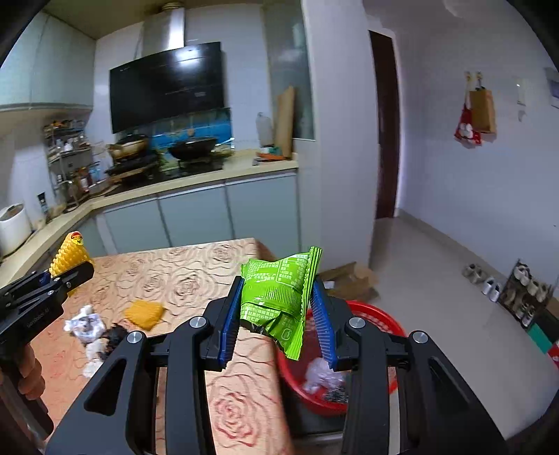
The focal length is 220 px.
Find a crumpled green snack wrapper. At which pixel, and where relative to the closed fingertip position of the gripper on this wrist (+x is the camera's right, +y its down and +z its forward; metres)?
(280, 298), offset (0.000, -0.004, -0.031)

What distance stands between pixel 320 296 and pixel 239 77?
164.0cm

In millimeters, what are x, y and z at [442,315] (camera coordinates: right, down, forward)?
(1002, 516, 945)

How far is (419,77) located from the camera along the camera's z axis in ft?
4.273

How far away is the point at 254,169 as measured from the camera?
41.32 inches

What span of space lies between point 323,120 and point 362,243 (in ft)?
2.148

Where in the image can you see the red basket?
[377, 322]

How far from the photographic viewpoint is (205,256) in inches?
20.94

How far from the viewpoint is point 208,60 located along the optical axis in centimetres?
105.5

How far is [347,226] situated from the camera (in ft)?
3.305

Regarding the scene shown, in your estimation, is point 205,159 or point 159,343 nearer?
point 159,343

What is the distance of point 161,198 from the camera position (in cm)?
97.6

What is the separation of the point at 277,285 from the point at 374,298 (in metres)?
1.301

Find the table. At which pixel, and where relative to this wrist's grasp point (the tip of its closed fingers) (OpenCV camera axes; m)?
(182, 277), offset (-0.223, 0.072, 0.328)

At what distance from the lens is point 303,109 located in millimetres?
887

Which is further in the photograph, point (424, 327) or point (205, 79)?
point (205, 79)

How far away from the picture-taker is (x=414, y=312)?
1.031 m

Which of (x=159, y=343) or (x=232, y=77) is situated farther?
(x=232, y=77)

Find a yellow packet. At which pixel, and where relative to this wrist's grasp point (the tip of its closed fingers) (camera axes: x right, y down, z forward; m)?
(145, 313), offset (-0.249, 0.120, 0.196)

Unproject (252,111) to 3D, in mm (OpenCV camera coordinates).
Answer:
(-186, -862, 1398)

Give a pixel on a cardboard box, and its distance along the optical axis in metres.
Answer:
(349,280), 1.047 metres

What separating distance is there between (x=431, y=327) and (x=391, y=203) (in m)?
1.544
